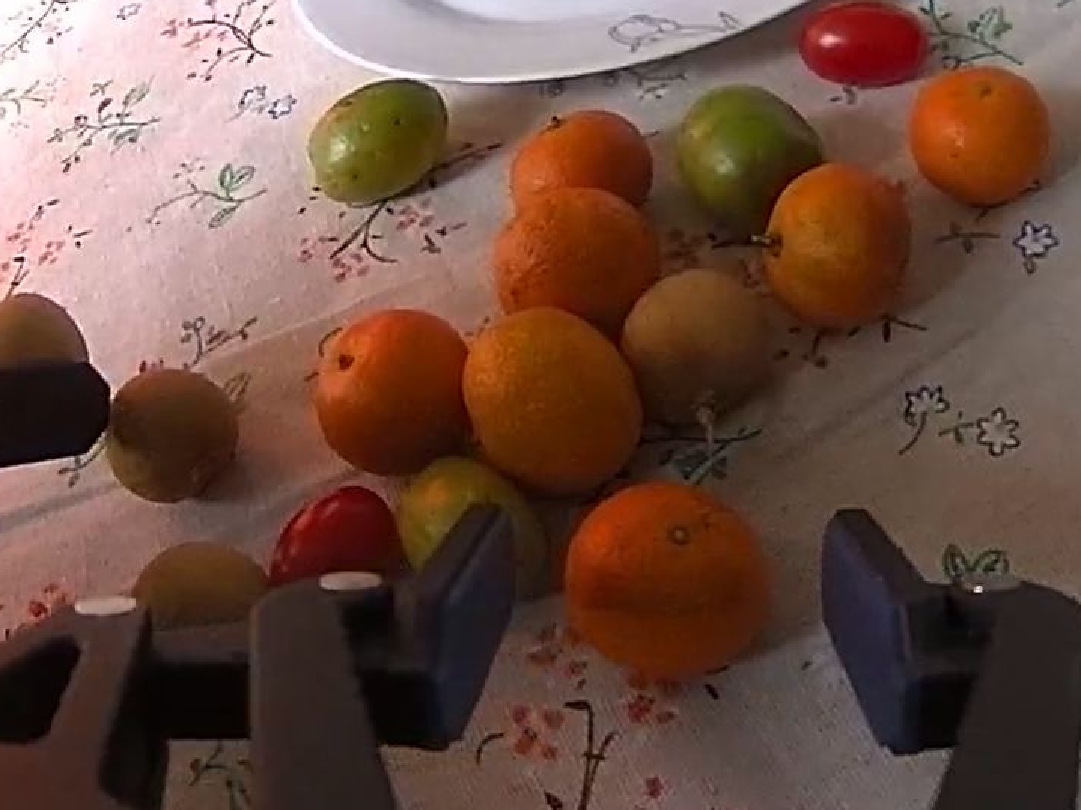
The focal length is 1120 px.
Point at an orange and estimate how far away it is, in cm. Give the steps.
Position in the image: (982, 136)
Edge pixels: (908, 137), (1050, 137)
Size in pixels = 1050 - 908 = 142 px
Physical size ~ 3.0 cm
Distance = focal length * physical size / size in pixels = 1120 * 3.0 / 142 = 23.7 cm
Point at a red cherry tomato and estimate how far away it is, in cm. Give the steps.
Position in the image: (866, 41)
Edge pixels: (798, 43), (926, 43)
Size in pixels = 926 - 798 = 128 px
Physical size ~ 3.0 cm
Distance = focal length * physical size / size in pixels = 1120 * 3.0 / 128 = 26.2 cm
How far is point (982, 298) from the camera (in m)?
0.220
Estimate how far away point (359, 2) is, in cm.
31.6
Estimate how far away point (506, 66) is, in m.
0.275
